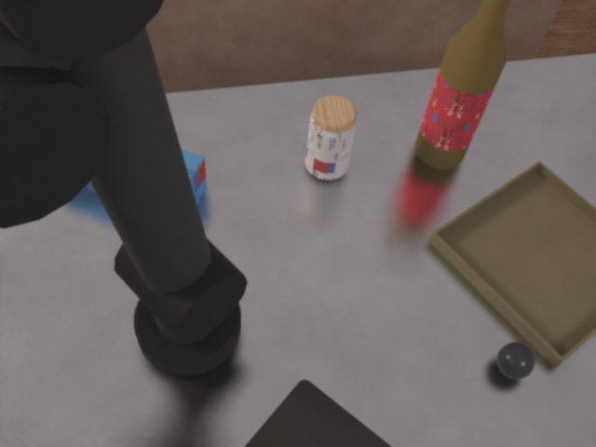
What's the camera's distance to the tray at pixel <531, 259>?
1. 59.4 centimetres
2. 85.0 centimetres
2
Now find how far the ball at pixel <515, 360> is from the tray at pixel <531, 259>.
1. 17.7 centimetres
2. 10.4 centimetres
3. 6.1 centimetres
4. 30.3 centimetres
1
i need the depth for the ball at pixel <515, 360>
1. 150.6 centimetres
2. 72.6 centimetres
2
